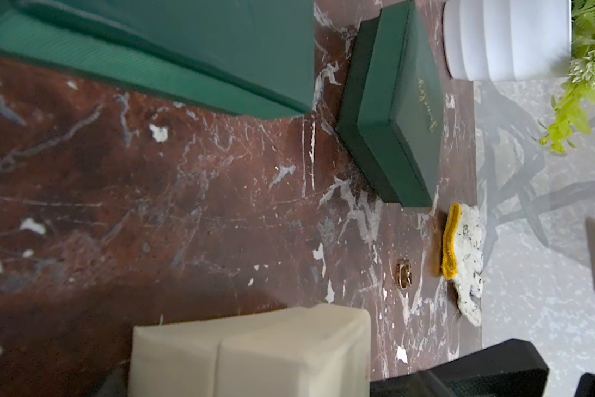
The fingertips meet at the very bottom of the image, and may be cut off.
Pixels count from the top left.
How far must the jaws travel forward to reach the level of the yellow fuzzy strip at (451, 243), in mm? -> 261 millimetres from the fingertips.
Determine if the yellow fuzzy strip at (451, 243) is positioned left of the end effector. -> No.
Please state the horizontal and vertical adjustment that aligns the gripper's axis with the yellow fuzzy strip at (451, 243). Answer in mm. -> Shift 197 millimetres to the right and 143 millimetres down.
